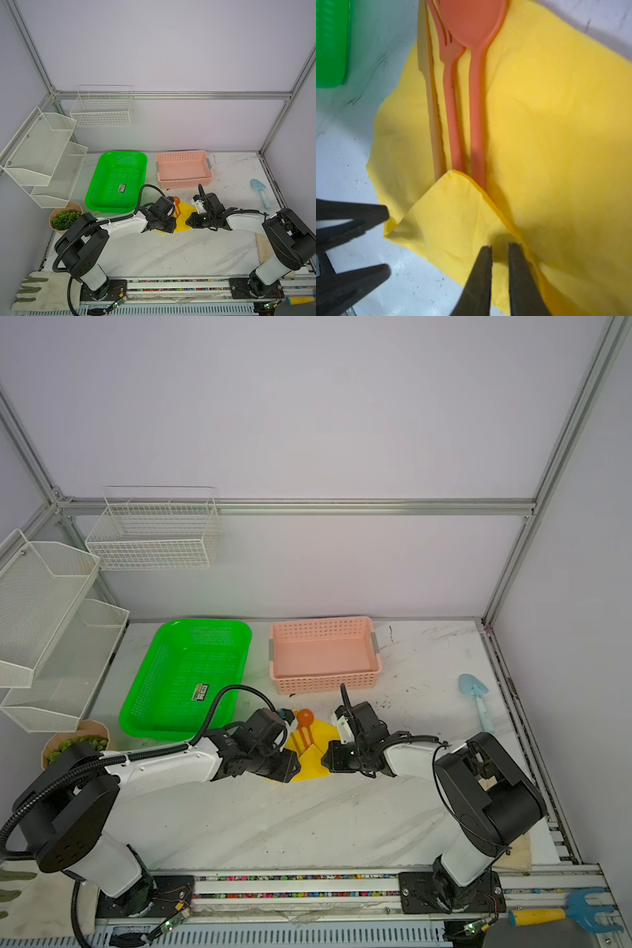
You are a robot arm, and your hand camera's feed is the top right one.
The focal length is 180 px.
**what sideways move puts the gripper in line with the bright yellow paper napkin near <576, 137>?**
1.3 inches to the right

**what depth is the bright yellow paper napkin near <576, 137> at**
2.9 inches

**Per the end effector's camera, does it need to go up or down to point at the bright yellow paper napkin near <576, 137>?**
Up

